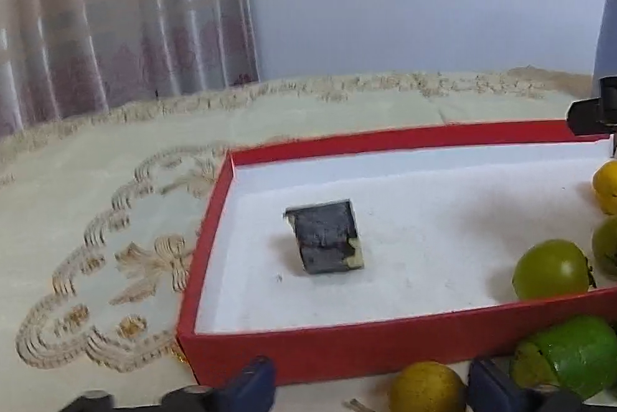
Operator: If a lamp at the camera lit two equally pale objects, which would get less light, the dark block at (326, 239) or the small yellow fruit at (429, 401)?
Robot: The dark block
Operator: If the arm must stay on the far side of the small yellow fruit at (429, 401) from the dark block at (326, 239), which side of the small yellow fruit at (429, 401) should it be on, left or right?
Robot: Right
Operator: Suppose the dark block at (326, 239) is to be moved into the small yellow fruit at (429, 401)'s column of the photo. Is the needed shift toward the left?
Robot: No
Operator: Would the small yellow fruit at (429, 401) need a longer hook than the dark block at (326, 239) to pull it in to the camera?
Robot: No
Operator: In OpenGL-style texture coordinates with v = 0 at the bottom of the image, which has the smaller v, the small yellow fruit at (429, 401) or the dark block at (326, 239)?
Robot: The small yellow fruit
